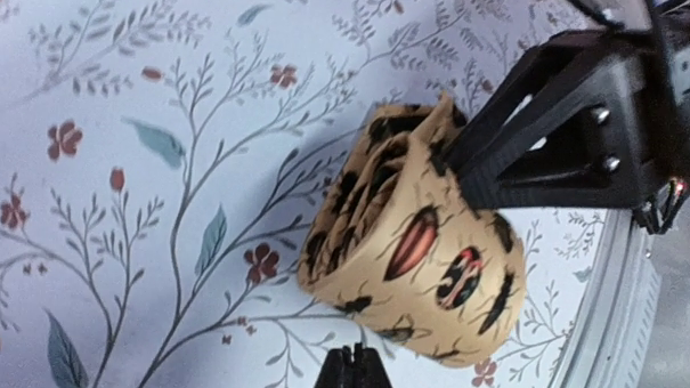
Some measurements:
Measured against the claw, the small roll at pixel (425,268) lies right.
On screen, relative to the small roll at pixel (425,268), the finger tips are lower.
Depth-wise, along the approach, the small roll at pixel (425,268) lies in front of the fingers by 3.0 cm.
